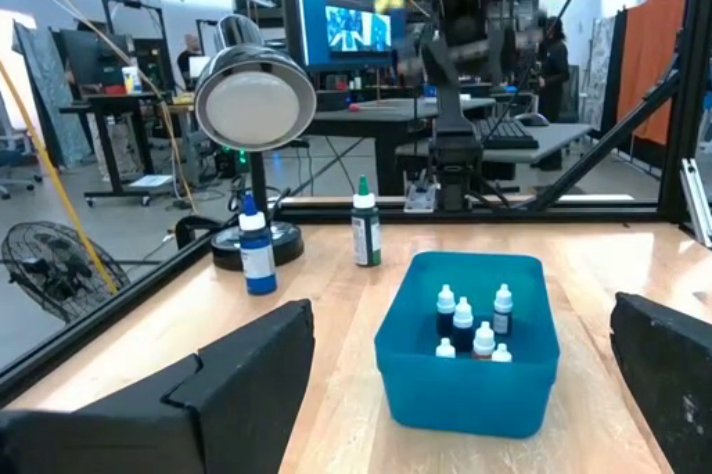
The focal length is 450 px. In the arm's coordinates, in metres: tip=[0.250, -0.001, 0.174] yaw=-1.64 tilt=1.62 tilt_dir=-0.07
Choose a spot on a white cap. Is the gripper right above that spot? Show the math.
White cap: pixel (484, 343)
Where the gripper would land: below the picture
Offset right in the picture ≈ 0.040 m
Offset up in the picture ≈ 0.218 m
Picture right, in the arm's axes = (cos(yaw), sin(yaw)) = (cos(-1.64), sin(-1.64)) = (-0.069, -0.998)
Picture up, in the arm's axes = (-sin(yaw), cos(yaw)) = (0.998, -0.069)
Move = offset right × picture right + offset up × picture up = 0.040 × (-0.069, -0.998) + 0.218 × (0.998, -0.069) = (0.215, -0.055) m
New position = tip + move = (0.250, -0.001) + (0.215, -0.055) = (0.465, -0.056) m
Distance to move = √(0.215² + (-0.055)²) = 0.222 m
Lined up (within 0.02 m)? 0.222 ≥ 0.02, so no
